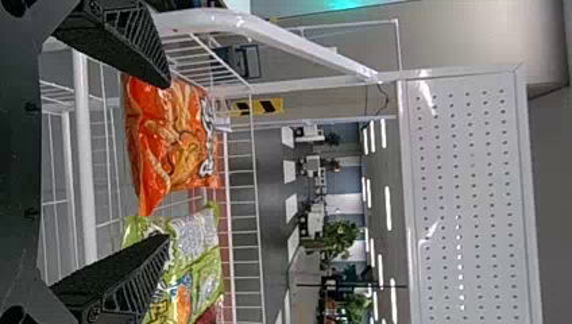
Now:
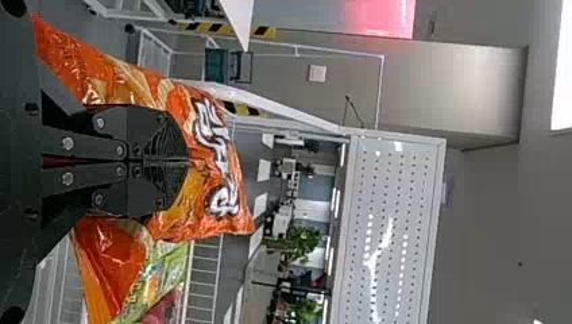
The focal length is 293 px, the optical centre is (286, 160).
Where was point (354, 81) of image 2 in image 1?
[368, 55]
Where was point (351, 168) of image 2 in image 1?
[404, 120]
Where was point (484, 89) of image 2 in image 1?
[517, 34]
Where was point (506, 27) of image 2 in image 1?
out of view
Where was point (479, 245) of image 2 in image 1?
[541, 207]
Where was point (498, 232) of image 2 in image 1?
[563, 190]
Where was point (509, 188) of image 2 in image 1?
[567, 138]
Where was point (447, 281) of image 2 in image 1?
hidden
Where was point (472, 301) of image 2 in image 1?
[545, 271]
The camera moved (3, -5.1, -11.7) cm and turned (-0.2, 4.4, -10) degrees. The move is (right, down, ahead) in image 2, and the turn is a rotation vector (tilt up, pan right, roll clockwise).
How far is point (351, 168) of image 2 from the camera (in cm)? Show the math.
Match in image 1: (404, 120)
Lens distortion: small
Corrected for the turn = (404, 120) rotated by (0.2, -4.4, 10) degrees = (384, 139)
Shift in x = 384 - 351 = 33 px
Pixels from centre = 384 - 286 = 98 px
Depth = (focal length * move right - pixels from centre * move ahead) / shift = (293 * 3 - 98 * (-11.7)) / 33 = (879 - (-1146.6)) / 33 = 2025.6 / 33 = 61.4 cm
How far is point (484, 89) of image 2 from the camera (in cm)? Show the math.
Match in image 1: (517, 34)
Lens distortion: small
Corrected for the turn = (517, 34) rotated by (0.2, -4.4, 10) degrees = (500, 78)
Shift in x = 500 - 484 = 16 px
Pixels from centre = 500 - 286 = 214 px
Depth = (focal length * move right - pixels from centre * move ahead) / shift = (293 * 3 - 214 * (-11.7)) / 16 = (879 - (-2503.8)) / 16 = 3382.8 / 16 = 211.4 cm
